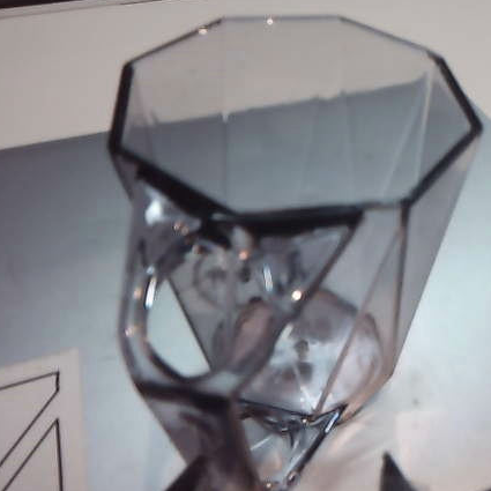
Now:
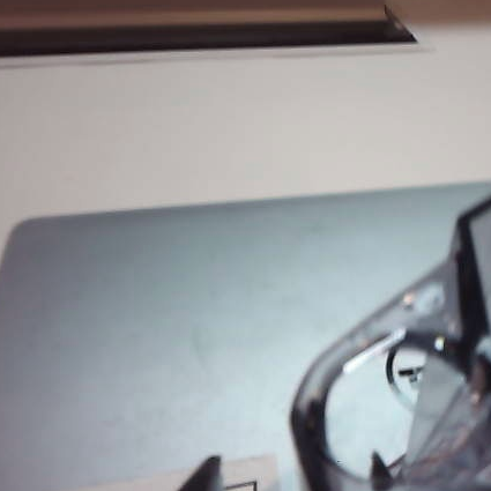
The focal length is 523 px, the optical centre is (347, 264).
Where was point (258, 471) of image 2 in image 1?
[60, 364]
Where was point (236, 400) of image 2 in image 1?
[45, 311]
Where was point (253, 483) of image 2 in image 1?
[56, 373]
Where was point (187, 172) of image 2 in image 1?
[25, 127]
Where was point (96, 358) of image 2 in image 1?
out of view
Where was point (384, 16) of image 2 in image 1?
out of view
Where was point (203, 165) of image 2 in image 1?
[42, 119]
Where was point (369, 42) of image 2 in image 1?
out of view
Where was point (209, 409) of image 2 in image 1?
[19, 321]
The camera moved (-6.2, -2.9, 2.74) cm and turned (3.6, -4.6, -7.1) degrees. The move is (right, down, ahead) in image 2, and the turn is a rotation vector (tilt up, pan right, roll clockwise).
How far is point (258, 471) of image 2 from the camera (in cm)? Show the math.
Same point in image 1: (60, 364)
Lens distortion: small
With the camera's turn undone = (60, 364) rotated by (-3.6, 4.6, 7.1) degrees = (98, 361)
Shift in x = 98 - 258 = -160 px
Pixels from centre = 98 - 347 = -249 px
Depth = (focal length * move right - pixels from centre * move ahead) / shift = (523 * (-6.2) - (-249) * 2.74) / (-160) = (-3242.6 - (-682.26)) / (-160) = -2560.34 / (-160) = 16.0 cm
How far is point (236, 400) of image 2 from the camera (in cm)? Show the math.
Same point in image 1: (45, 311)
Lens distortion: small
With the camera's turn undone = (45, 311) rotated by (-3.6, 4.6, 7.1) degrees = (92, 308)
Shift in x = 92 - 236 = -144 px
Pixels from centre = 92 - 347 = -255 px
Depth = (focal length * move right - pixels from centre * move ahead) / shift = (523 * (-6.2) - (-255) * 2.74) / (-144) = (-3242.6 - (-698.7)) / (-144) = -2543.9 / (-144) = 17.7 cm
